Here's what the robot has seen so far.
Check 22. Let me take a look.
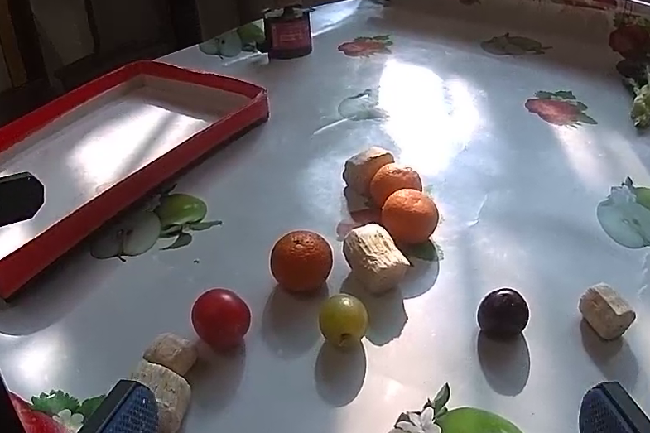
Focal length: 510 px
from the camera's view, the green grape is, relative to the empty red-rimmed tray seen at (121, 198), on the right.
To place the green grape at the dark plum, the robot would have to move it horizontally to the right in the image.
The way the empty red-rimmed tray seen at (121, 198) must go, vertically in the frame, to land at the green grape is down.
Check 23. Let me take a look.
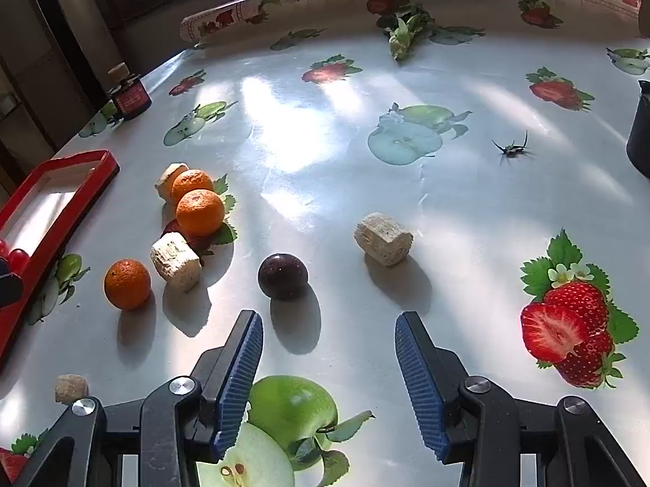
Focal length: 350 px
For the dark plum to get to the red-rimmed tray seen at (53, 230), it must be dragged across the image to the left.
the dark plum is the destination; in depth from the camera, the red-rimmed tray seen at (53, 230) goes closer
